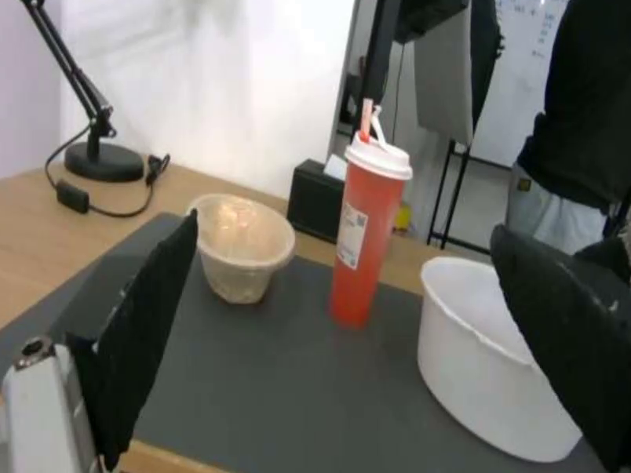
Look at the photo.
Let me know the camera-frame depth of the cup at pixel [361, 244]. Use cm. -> 49.1 cm
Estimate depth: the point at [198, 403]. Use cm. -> 35.1 cm
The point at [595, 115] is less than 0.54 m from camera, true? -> No
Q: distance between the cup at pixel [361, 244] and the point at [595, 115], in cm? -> 105.0 cm
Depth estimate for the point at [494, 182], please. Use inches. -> 114.3 in
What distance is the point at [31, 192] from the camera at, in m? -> 0.615 m
